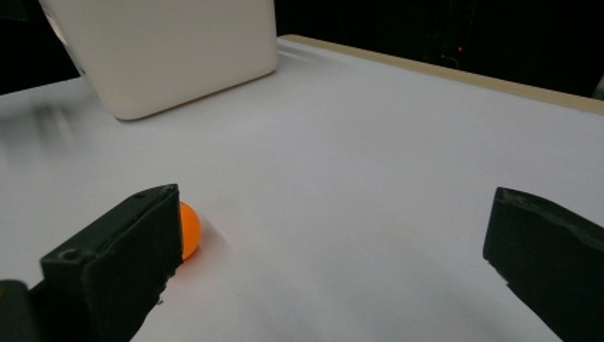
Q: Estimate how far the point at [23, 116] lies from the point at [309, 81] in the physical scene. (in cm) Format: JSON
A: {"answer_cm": 38.6}
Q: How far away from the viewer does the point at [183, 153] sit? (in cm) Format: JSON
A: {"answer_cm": 30.7}
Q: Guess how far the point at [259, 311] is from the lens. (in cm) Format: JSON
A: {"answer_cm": 16.9}
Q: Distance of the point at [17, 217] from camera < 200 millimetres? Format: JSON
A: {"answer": false}
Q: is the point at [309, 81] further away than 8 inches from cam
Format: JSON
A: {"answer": true}
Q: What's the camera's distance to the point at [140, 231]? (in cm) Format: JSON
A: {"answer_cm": 7.1}
